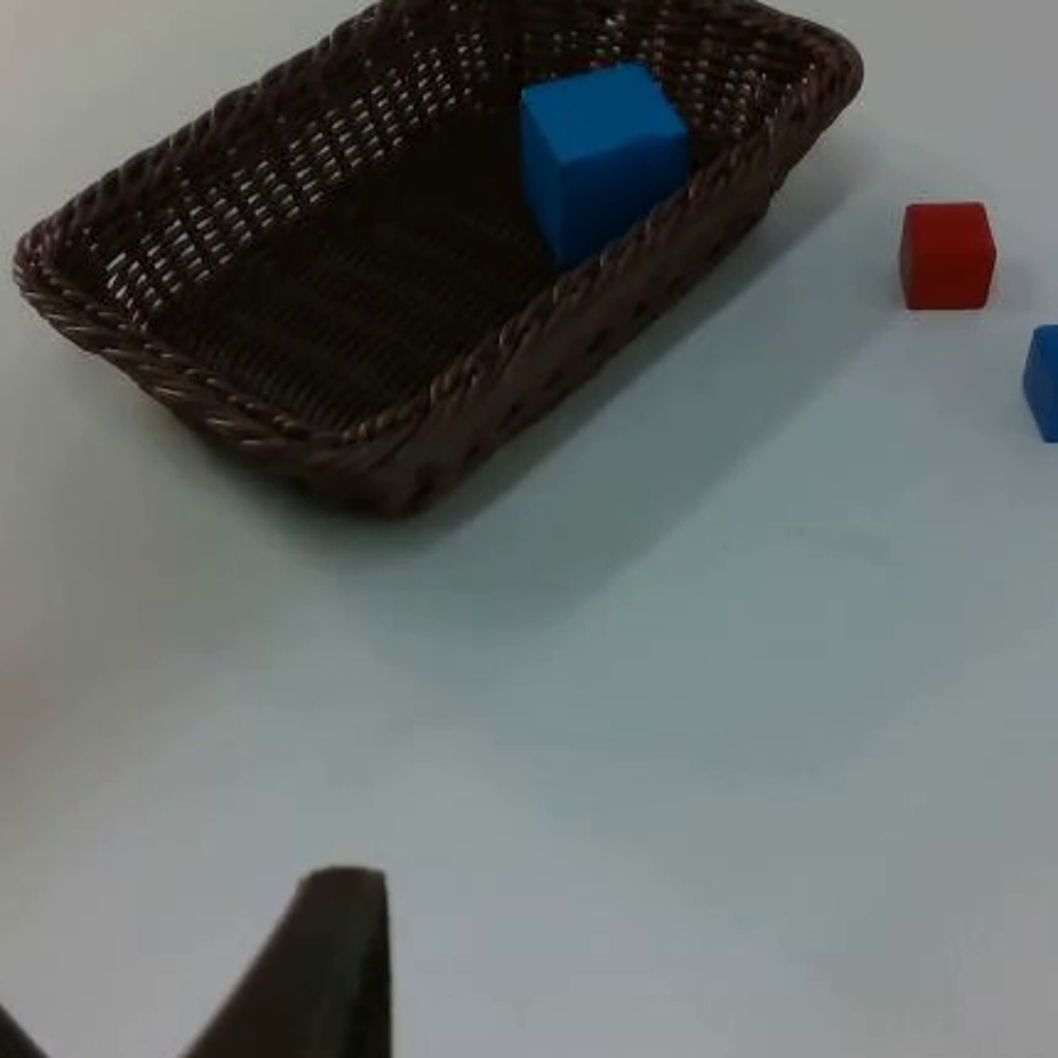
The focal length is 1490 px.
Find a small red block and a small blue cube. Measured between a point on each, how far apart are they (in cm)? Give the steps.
Small red block: at (948, 239), depth: about 56.0 cm
Small blue cube: at (604, 129), depth: about 55.6 cm
Offset across the image: about 13.4 cm
Depth offset = 56.0 - 55.6 = 0.4 cm
Straight-line distance = sqrt(offset across the image^2 + depth offset^2) = sqrt(13.4^2 + 0.4^2) = 13.4 cm
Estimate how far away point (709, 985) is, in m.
0.405
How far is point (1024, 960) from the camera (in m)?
0.403
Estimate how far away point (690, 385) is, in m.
0.561
